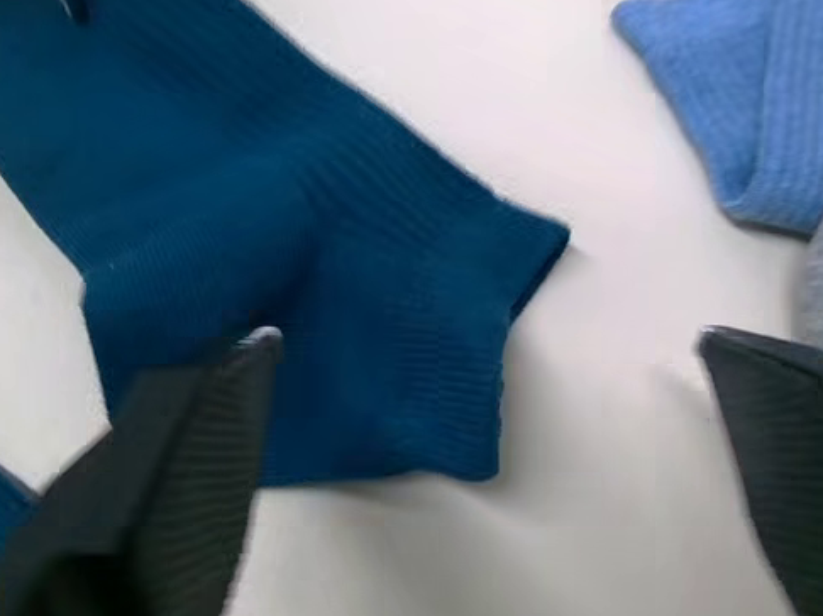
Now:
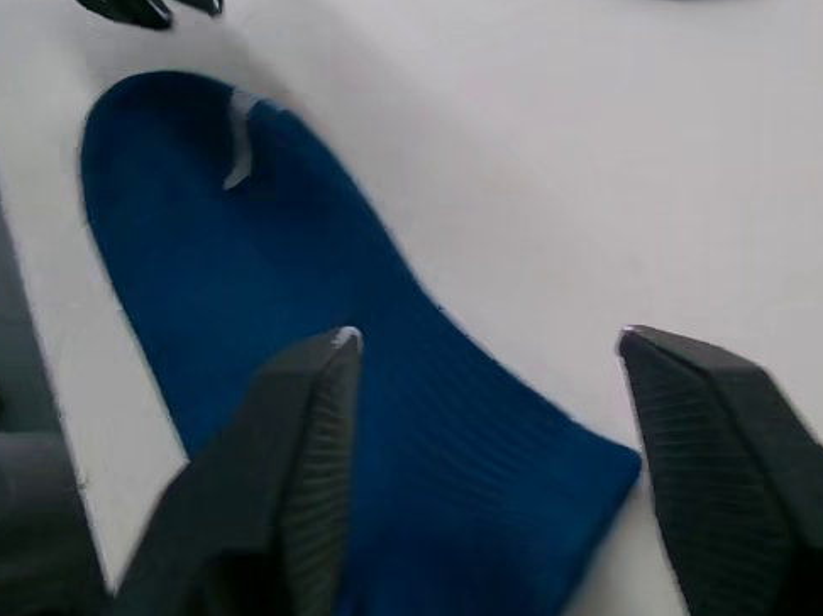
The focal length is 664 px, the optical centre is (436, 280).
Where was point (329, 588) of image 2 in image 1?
on the gripper
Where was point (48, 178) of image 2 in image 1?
out of view
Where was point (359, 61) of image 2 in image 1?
out of view
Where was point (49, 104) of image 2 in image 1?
out of view
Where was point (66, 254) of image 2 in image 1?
out of view
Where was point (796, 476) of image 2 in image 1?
on the gripper
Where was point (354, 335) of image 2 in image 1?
on the gripper
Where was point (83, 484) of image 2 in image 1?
out of view
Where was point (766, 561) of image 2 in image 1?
on the gripper
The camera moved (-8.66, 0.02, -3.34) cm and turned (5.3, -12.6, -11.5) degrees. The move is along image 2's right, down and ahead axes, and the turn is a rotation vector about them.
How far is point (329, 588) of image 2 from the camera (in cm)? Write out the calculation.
Match in image 1: it moves with the camera, so can't triangulate
Estimated depth ~ 7.2 cm
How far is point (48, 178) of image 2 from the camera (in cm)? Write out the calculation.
Match in image 1: out of view, so can't triangulate
Estimated depth ~ 23.7 cm
